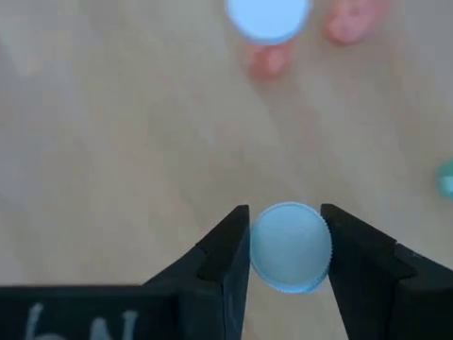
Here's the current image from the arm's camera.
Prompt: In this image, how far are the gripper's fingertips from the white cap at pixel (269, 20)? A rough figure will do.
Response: 0.07 m

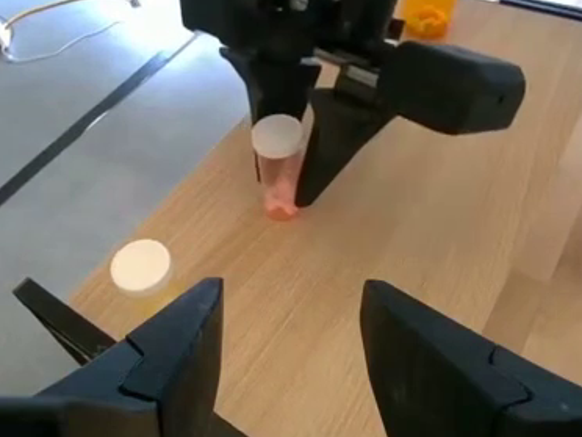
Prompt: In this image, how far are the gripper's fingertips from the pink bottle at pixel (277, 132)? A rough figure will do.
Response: 0.19 m

